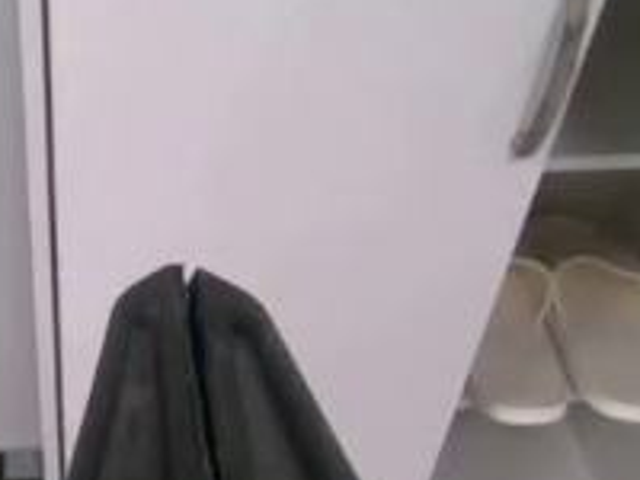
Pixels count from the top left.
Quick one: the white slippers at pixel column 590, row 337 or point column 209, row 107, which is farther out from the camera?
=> the white slippers at pixel column 590, row 337
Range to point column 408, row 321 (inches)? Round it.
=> 23 inches
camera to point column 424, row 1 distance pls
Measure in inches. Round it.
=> 18 inches
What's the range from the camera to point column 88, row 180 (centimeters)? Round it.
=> 48 centimeters
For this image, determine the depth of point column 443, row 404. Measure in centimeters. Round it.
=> 64 centimeters
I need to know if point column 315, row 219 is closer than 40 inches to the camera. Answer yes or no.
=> yes
